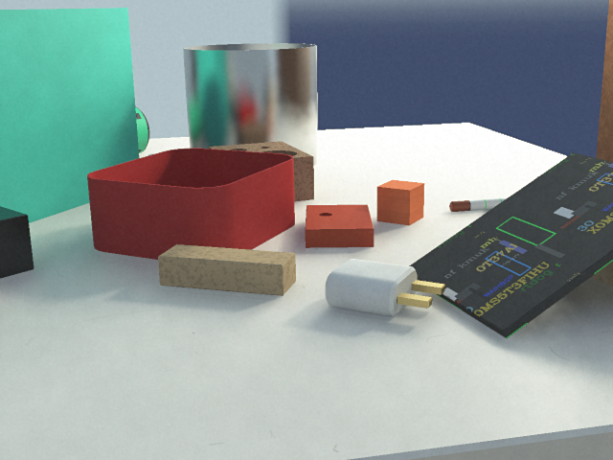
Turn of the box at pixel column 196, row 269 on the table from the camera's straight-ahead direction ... 74 degrees
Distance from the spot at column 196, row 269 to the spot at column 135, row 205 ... 8 cm
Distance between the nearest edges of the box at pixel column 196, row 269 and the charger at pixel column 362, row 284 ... 3 cm
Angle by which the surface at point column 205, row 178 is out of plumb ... 0 degrees
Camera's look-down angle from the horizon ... 16 degrees
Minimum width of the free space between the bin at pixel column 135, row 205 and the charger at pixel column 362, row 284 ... 9 cm
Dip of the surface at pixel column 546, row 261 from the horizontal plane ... 27 degrees
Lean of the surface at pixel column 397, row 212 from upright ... 0 degrees
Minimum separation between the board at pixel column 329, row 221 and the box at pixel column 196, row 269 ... 7 cm
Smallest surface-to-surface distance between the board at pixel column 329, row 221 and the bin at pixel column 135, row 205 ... 1 cm
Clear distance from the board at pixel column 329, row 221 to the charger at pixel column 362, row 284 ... 8 cm
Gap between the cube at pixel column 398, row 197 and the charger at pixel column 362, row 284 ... 14 cm
